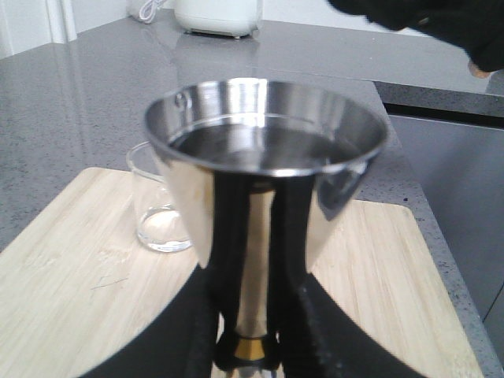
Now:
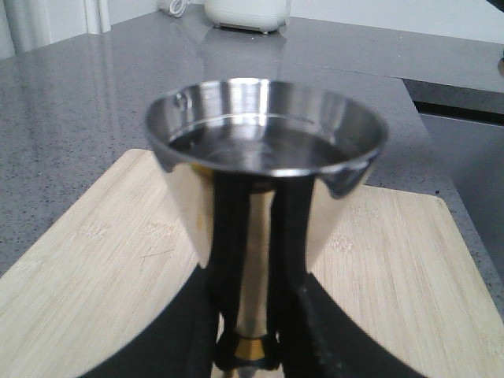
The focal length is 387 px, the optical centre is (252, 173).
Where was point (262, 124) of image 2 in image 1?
moved
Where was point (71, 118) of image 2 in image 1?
[28, 135]
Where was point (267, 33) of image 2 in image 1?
[239, 38]
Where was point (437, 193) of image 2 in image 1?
[405, 200]
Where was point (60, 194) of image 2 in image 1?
[11, 220]
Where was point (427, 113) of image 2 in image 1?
[397, 115]
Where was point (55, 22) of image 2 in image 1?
[17, 32]
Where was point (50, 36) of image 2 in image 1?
[12, 48]
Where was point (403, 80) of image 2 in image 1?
[374, 83]
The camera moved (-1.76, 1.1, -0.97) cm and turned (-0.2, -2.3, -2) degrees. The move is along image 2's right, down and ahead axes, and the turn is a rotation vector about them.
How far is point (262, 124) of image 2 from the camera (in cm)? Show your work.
Same point in image 1: it moved, so can't triangulate
Estimated depth: about 10.2 cm
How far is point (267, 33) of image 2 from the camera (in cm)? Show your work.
Same point in image 1: (239, 38)
Lens distortion: small
Corrected for the turn = (239, 38) rotated by (0.2, 2.3, 2) degrees = (259, 36)
Parallax in x = 259 - 267 = -8 px, too small to triangulate
Estimated depth: about 96.3 cm
